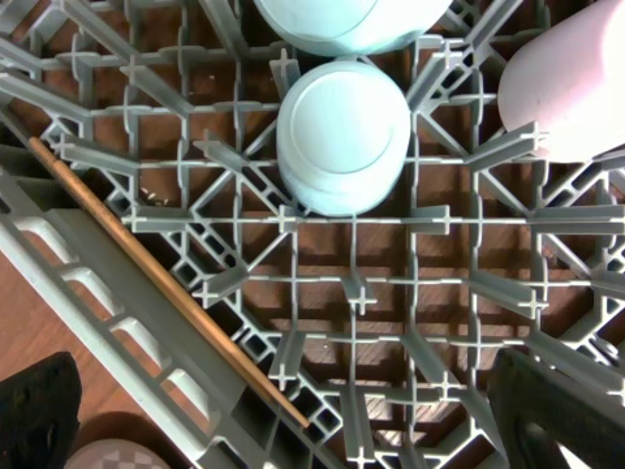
<question>please estimate depth for the spot at [236, 411]
In m, please.</question>
<answer>0.249 m</answer>
<question>please estimate depth for the spot at [7, 167]
In m, please.</question>
<answer>0.246 m</answer>
<question>please estimate depth for the spot at [182, 345]
In m, please.</question>
<answer>0.250 m</answer>
<question>please estimate depth for the spot at [440, 374]
In m, please.</question>
<answer>0.204 m</answer>
